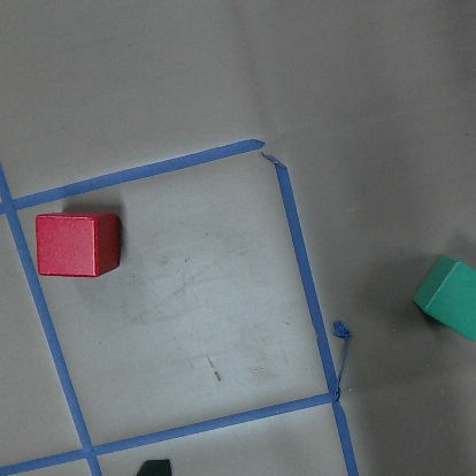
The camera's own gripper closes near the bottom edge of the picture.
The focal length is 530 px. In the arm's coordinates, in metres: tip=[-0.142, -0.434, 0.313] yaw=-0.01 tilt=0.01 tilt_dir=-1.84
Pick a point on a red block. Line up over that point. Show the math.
Red block: pixel (78, 244)
Where the gripper would land: (315, 297)
Gap right in the picture ≈ -0.188 m
Gap up in the picture ≈ 0.056 m
Picture right, in the arm's axes = (cos(yaw), sin(yaw)) = (cos(-0.01), sin(-0.01)) = (1.000, -0.010)
Picture up, in the arm's axes = (-sin(yaw), cos(yaw)) = (0.010, 1.000)
Move = gap right × picture right + gap up × picture up = -0.188 × (1.000, -0.010) + 0.056 × (0.010, 1.000) = (-0.187, 0.058) m
Goal = tip + move = (-0.142, -0.434) + (-0.187, 0.058) = (-0.329, -0.376) m
Distance to move = √((-0.187)² + 0.058²) = 0.196 m
Lined up to begin with (within 0.02 m)? 0.196 ≥ 0.02, so no
